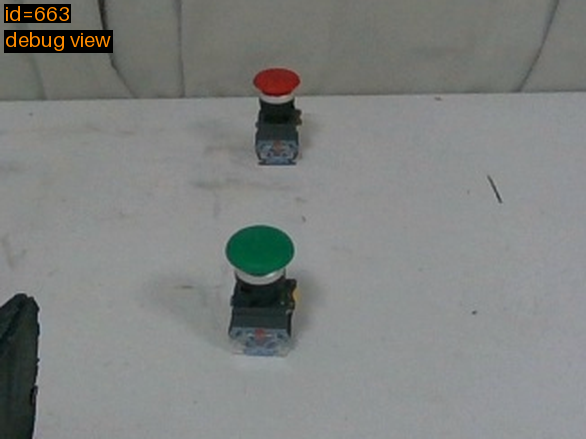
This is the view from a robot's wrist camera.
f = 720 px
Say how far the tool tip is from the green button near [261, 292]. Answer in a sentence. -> The fingertips are 320 millimeters from the green button near [261, 292].
